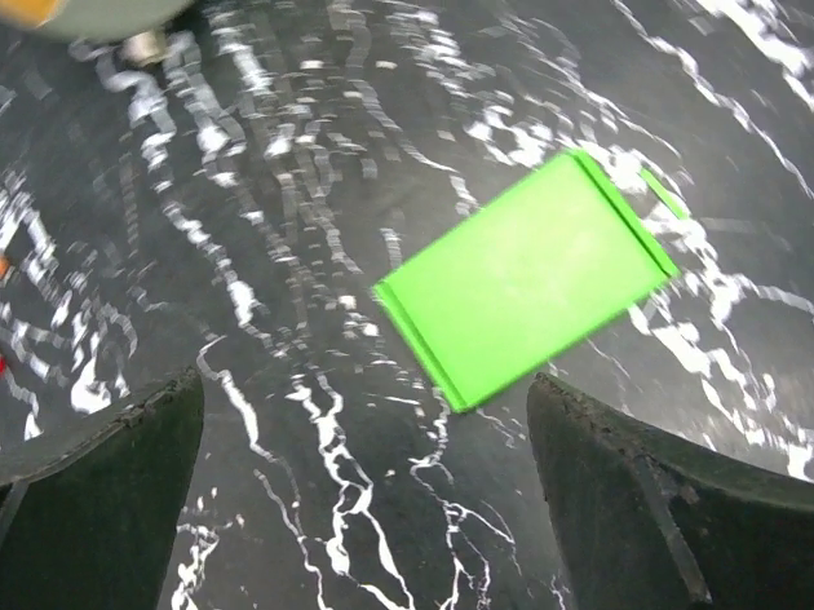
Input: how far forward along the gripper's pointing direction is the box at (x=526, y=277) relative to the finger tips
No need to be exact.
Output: 11cm.
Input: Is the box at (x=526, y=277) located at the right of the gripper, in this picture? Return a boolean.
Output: True
